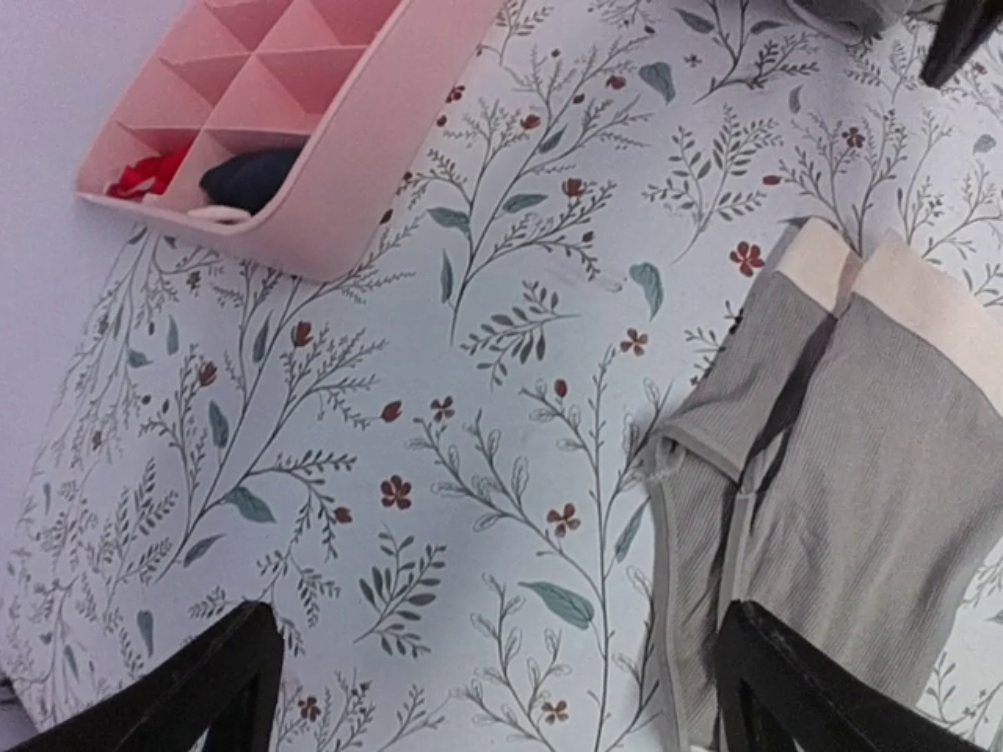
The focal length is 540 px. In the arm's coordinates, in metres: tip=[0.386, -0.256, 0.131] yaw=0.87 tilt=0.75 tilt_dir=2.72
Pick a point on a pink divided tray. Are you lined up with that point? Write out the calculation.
Pink divided tray: pixel (378, 90)
Going straight down, the gripper lands at: (575, 570)
Offset right in the picture ≈ -0.077 m
Offset up in the picture ≈ 0.217 m
Picture right, in the arm's axes = (cos(yaw), sin(yaw)) = (cos(0.87), sin(0.87)) = (0.645, 0.764)
Picture up, in the arm's axes = (-sin(yaw), cos(yaw)) = (-0.764, 0.645)
Move = offset right · picture right + offset up · picture up = -0.077 · (0.645, 0.764) + 0.217 · (-0.764, 0.645) = (-0.215, 0.081) m
New position = tip + move = (0.386, -0.256) + (-0.215, 0.081) = (0.171, -0.175) m
Length of the move = √((-0.215)² + 0.081²) = 0.230 m
Lined up (within 0.02 m)? 0.230 ≥ 0.02, so no
